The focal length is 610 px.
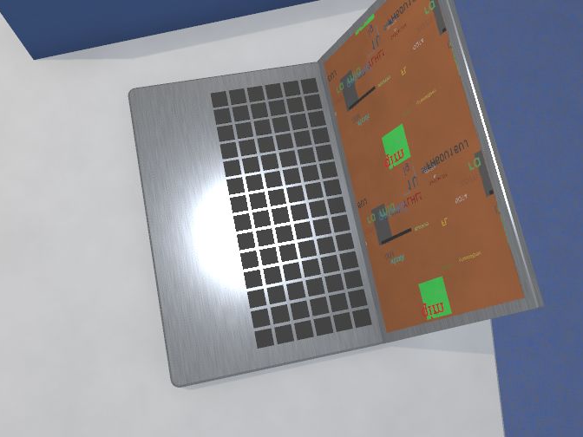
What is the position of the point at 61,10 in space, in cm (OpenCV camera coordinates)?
(-21.6, -19.5, 57.9)

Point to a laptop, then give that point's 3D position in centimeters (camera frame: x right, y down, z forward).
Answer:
[329, 200], at (3.8, -1.8, 60.6)

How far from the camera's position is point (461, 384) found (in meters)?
0.580

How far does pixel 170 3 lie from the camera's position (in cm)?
61.3

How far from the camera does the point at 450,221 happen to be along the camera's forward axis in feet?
1.604

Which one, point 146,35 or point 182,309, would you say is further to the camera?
point 146,35

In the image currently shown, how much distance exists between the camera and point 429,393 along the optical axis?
0.577 meters

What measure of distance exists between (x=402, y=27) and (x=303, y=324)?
0.935 feet

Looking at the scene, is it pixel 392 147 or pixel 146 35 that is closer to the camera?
pixel 392 147

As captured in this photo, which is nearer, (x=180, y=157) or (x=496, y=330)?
(x=180, y=157)

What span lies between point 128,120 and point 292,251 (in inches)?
8.59

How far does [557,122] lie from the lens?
57.14 inches

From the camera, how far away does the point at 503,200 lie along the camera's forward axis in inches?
17.40

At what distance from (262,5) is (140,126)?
18.8cm

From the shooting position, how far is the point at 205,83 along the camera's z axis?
24.89 inches

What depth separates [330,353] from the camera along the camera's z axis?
0.570 m

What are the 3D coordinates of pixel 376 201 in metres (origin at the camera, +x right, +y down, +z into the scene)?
(0.080, -0.016, 0.572)

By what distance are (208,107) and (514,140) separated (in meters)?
1.019
